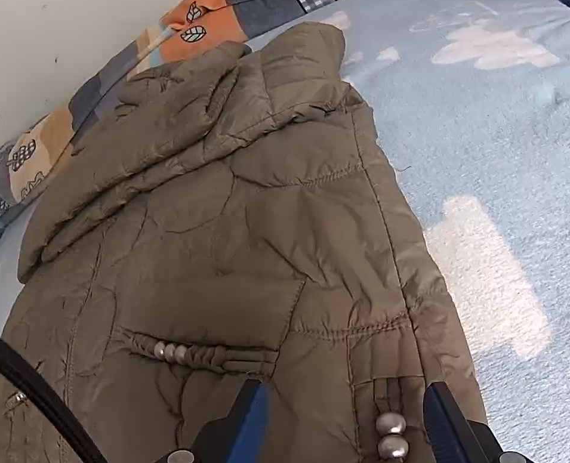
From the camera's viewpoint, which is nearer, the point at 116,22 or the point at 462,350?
the point at 462,350

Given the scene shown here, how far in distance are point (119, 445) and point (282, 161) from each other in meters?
0.201

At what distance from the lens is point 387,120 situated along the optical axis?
282 mm

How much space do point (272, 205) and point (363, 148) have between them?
65 millimetres

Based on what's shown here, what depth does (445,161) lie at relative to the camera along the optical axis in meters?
0.222

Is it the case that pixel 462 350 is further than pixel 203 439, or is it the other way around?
pixel 462 350

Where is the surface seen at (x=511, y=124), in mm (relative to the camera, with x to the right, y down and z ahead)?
(153, -82, 215)

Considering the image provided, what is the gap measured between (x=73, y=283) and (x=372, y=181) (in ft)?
0.984

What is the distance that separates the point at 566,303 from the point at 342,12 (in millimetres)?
590

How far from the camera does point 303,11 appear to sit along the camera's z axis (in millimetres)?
614

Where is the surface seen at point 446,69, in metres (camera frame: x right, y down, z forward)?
(0.142, -0.158, 0.295)

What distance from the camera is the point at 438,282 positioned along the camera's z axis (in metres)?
0.149

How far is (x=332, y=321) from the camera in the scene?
0.507 ft

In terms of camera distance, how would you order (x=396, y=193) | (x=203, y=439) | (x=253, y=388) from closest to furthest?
(x=203, y=439), (x=253, y=388), (x=396, y=193)

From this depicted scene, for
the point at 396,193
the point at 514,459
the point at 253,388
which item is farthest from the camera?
the point at 396,193

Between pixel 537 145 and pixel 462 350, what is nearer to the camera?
pixel 462 350

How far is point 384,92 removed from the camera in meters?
0.315

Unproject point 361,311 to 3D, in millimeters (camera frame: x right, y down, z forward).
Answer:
(33, 34, 152)

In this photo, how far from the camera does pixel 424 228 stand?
7.79 inches

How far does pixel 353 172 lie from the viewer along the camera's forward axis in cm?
20.6

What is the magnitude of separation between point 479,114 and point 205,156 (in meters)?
0.224

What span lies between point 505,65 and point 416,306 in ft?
0.860

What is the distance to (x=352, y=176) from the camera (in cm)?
20.4
